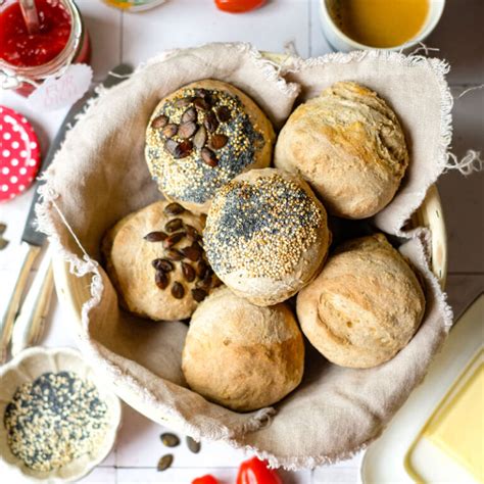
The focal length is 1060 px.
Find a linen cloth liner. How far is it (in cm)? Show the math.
Location: (157, 347)
Endpoints: (197, 50), (295, 467)
Size in pixels = √((295 - 197)² + (467 - 50)²) = 428 px
Physical size ≈ 28.6 cm
Distance from the camera = focal length · physical size / size in pixels = 1060 · 28.6 / 428 = 70.8 cm
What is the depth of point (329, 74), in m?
0.73
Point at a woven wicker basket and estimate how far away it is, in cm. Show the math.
Location: (81, 286)
Endpoints: (78, 326), (442, 222)
Size in pixels = √((442 - 78)² + (326 - 222)²) = 379 px
Physical size ≈ 25.2 cm
Distance from the camera = focal length · physical size / size in pixels = 1060 · 25.2 / 379 = 70.5 cm
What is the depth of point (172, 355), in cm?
72.7
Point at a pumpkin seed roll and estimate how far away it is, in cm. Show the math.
Location: (205, 141)
Endpoints: (156, 182), (254, 102)
Size in pixels = √((254 - 156)² + (182 - 102)²) = 127 px
Physical size ≈ 8.3 cm
Distance from the camera = focal length · physical size / size in pixels = 1060 · 8.3 / 127 = 69.3 cm
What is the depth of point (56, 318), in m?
0.84
